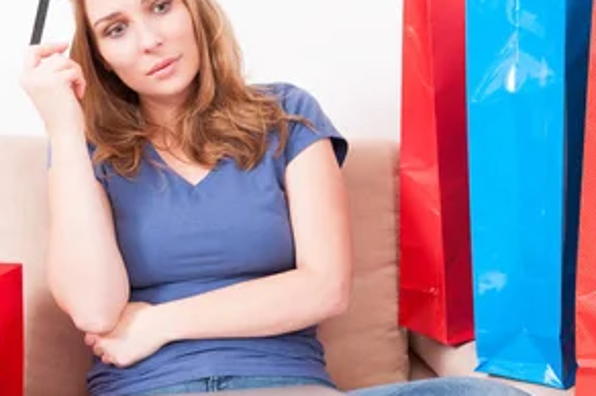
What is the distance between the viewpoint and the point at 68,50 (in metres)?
1.44

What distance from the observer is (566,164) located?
1.34 metres

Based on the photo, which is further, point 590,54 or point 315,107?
point 315,107

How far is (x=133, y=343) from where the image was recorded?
52.3 inches

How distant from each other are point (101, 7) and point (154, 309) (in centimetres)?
42

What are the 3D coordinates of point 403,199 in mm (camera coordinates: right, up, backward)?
(169, -2, -1624)

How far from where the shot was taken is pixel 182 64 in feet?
4.75

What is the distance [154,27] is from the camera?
4.66ft

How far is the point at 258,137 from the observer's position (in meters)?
1.46

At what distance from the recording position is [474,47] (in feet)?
4.53

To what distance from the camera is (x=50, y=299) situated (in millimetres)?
1537

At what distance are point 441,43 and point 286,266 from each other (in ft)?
1.33

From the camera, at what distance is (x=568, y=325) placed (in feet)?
4.60

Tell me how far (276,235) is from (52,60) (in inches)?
15.4

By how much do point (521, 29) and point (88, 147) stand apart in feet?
2.08

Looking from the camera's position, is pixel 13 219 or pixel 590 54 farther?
pixel 13 219

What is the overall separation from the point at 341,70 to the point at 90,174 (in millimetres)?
658

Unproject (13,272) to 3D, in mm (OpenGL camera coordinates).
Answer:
(-376, -99, -1325)

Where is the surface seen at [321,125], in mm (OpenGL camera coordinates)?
(34, 105, -1485)

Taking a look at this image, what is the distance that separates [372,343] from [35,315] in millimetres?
540
